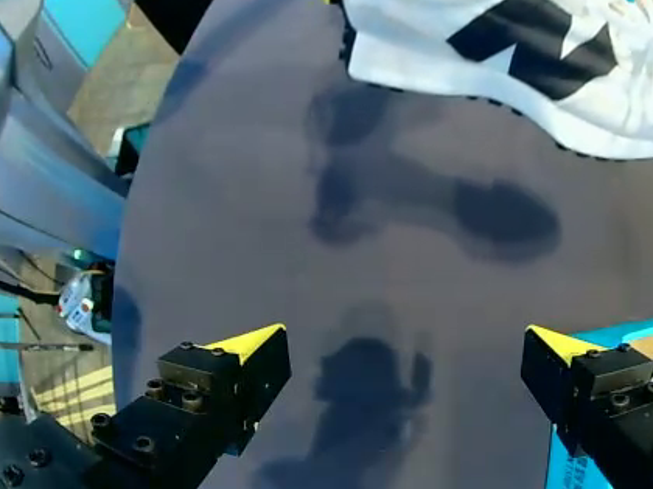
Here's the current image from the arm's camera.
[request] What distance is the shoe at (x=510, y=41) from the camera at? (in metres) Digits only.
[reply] 0.130
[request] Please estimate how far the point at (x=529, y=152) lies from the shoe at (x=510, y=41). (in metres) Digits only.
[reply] 0.340
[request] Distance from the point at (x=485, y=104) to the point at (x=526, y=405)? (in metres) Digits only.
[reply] 0.448
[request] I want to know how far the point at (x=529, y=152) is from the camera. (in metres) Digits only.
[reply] 0.402
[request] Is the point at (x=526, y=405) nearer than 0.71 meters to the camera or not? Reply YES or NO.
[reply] YES
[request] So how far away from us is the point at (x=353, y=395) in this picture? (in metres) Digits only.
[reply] 0.368
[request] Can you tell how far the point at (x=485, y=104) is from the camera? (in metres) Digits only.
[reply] 0.429
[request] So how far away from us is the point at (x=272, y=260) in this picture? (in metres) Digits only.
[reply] 0.418
